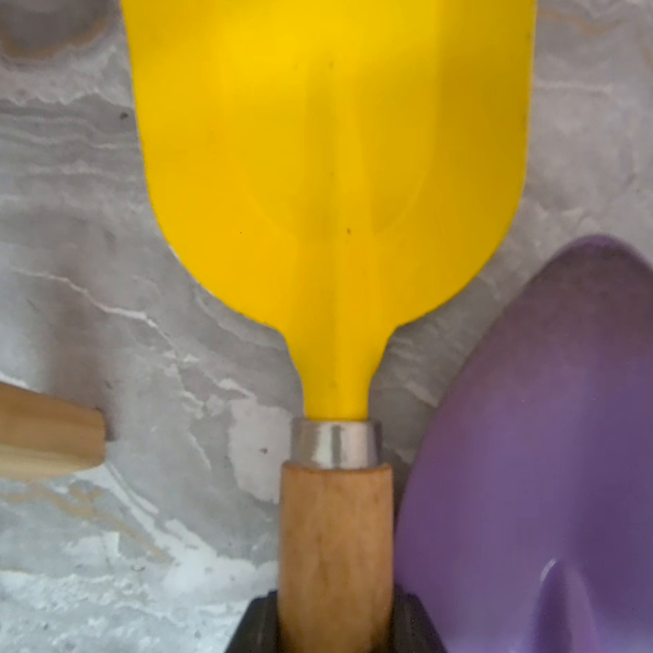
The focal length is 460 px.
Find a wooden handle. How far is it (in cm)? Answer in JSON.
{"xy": [333, 588], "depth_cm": 7.6}
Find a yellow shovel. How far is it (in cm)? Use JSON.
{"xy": [333, 76], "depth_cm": 8.6}
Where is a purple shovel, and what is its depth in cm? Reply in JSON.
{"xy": [599, 542], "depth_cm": 9.1}
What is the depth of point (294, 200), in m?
0.09
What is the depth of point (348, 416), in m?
0.09
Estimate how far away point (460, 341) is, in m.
0.10
